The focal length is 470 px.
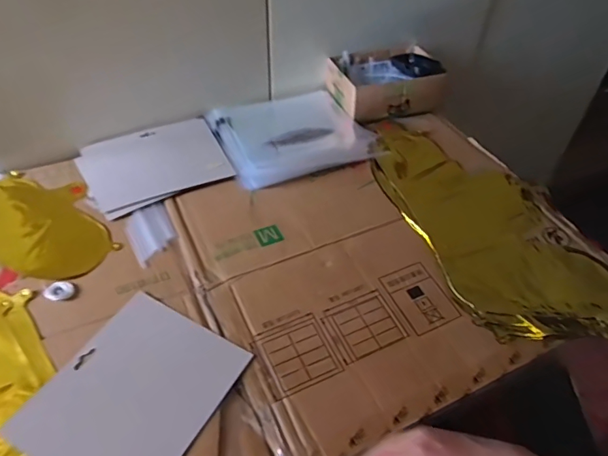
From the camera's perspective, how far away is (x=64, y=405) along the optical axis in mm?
490

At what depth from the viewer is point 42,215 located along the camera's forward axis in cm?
68.7

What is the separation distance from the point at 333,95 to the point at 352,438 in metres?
0.626

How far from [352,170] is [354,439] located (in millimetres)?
418

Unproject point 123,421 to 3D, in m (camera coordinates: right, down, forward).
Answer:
(-0.184, 0.197, 0.486)

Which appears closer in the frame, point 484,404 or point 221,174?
point 221,174

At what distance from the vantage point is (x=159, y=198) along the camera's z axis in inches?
27.49

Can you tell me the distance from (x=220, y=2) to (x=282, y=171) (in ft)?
0.928

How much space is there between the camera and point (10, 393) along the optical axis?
1.617ft

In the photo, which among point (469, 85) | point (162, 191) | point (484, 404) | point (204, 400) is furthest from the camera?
point (469, 85)

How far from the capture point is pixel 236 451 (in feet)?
1.559

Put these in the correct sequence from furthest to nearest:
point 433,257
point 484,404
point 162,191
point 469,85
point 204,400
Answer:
point 469,85
point 484,404
point 162,191
point 433,257
point 204,400

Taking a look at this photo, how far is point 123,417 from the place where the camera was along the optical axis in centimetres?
48.9

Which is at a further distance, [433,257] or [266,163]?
[266,163]

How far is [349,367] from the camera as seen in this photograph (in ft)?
1.761

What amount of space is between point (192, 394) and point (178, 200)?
0.300 meters

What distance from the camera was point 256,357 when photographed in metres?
0.538

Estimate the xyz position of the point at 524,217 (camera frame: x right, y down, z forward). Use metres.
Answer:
(0.333, -0.015, 0.714)

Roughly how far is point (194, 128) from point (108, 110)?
13.8cm

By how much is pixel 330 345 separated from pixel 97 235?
35.5 centimetres

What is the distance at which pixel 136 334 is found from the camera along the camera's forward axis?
54.6 centimetres

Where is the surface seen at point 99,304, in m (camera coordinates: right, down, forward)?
(-0.246, 0.091, 0.574)

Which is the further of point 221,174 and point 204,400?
point 221,174
